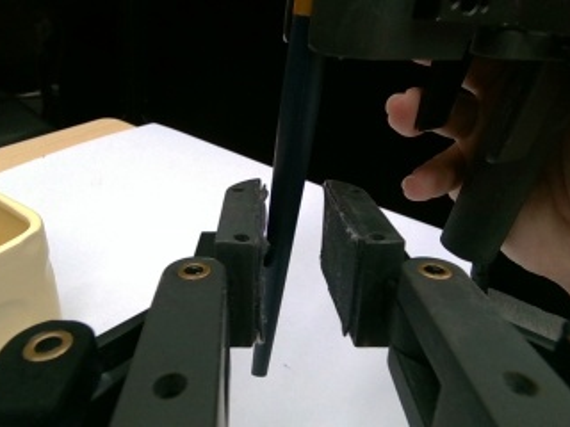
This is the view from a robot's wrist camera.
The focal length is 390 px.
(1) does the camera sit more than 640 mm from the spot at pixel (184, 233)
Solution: No
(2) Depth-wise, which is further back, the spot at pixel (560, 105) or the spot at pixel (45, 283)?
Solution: The spot at pixel (45, 283)
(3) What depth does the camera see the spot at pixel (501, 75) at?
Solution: About 155 mm
